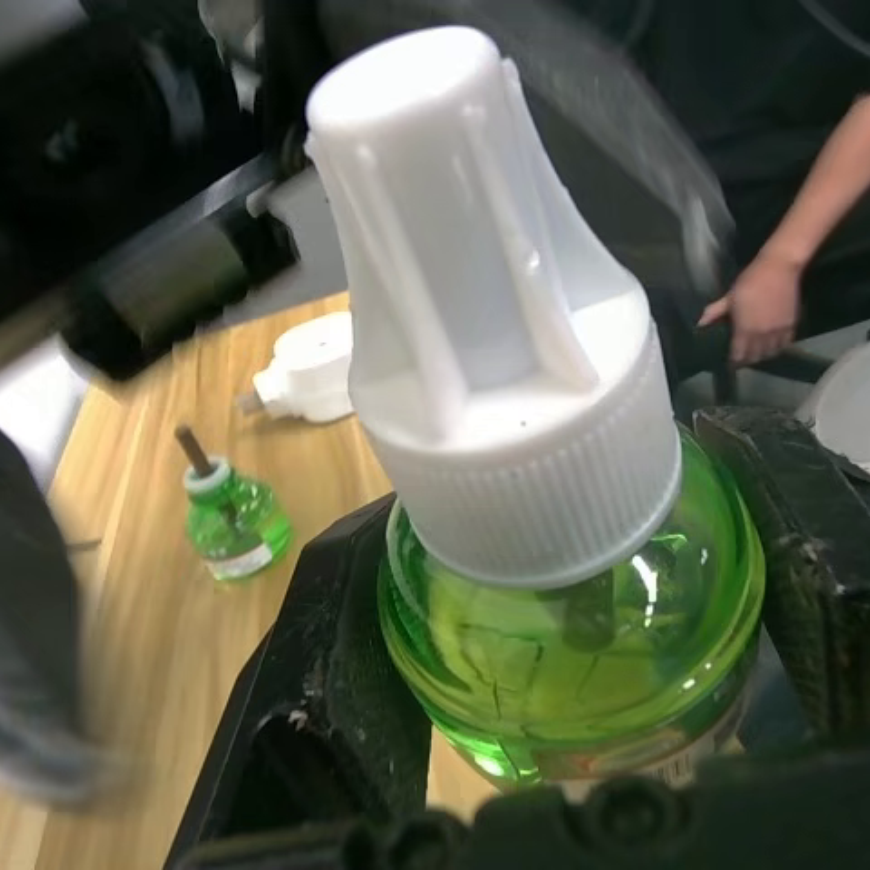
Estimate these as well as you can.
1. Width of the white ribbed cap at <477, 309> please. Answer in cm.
2.5cm
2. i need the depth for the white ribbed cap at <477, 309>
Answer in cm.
5.7cm
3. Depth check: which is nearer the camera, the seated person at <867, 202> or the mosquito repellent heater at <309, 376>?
The mosquito repellent heater
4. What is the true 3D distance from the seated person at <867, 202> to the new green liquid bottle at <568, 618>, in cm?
98.1cm
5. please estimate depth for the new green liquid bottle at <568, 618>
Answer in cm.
6.6cm
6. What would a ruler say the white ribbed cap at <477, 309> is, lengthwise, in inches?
2.0in
